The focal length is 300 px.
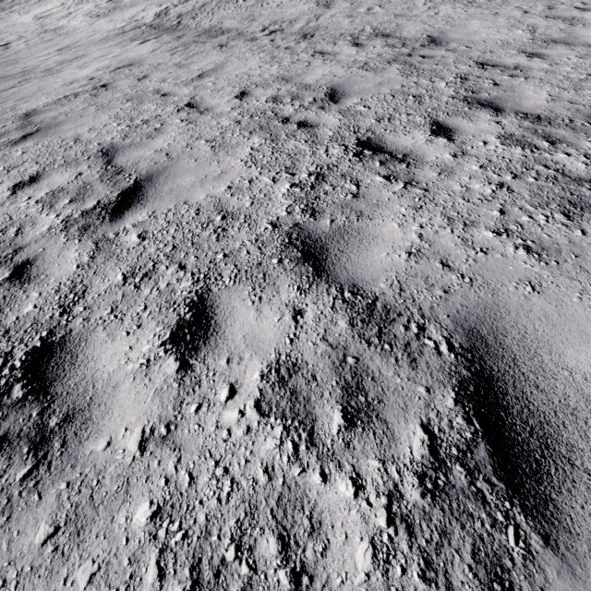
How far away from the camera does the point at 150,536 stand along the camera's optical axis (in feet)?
4.43

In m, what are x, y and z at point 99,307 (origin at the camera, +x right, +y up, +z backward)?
(-1.58, -0.09, -2.38)

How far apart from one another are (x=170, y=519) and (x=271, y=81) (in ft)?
25.0

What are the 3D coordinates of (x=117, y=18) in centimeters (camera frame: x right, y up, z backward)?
(-1064, 1655, -1769)

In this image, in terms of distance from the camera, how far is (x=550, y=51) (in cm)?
590

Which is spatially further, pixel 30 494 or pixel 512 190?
pixel 512 190

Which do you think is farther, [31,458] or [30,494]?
[31,458]

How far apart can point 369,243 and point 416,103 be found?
11.8ft

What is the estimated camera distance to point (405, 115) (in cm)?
444

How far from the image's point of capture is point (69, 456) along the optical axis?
1616 mm

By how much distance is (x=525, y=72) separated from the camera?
5.21 m

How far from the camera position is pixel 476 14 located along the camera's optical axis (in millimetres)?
8430

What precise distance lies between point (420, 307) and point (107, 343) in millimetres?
2240

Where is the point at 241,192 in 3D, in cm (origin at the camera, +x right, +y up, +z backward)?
(-62, 118, -340)

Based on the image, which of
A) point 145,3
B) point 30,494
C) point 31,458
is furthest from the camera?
point 145,3

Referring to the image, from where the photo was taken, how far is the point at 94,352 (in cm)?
208

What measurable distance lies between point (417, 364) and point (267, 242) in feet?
5.41

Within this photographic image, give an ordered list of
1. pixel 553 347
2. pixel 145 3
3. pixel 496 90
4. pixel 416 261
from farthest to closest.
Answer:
pixel 145 3 → pixel 496 90 → pixel 416 261 → pixel 553 347

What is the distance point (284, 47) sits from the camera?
855 cm

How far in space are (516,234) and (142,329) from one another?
122 inches

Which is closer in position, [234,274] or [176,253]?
[234,274]

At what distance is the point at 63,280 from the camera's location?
2.65 metres

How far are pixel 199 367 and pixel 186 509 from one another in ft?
2.51
